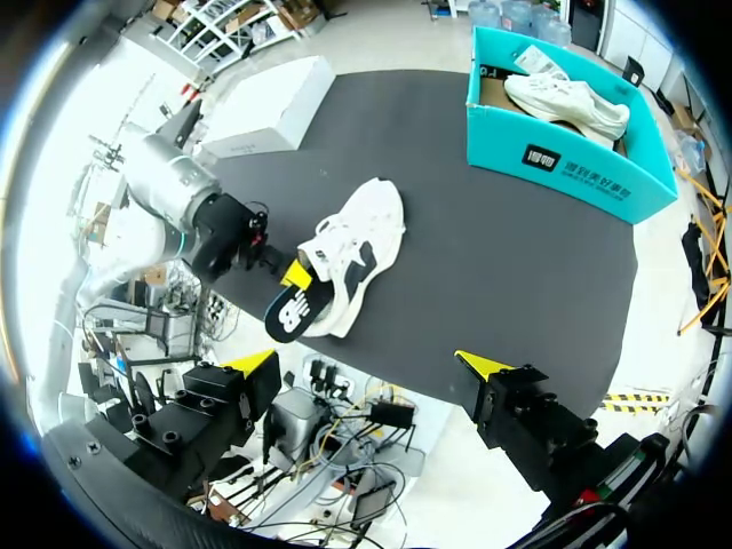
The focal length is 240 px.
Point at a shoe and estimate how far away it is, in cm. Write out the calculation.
Pixel: (366, 223)
Edges: (313, 236), (376, 277)
Span in the image = sqrt((376 - 313)^2 + (277 - 236)^2) = 75 px
Physical span ≈ 11.8 cm
Distance from the camera = focal length * physical span / span in the image = 240 * 11.8 / 75 = 37.8 cm
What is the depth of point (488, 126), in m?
0.268
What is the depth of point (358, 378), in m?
1.053
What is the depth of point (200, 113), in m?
1.091
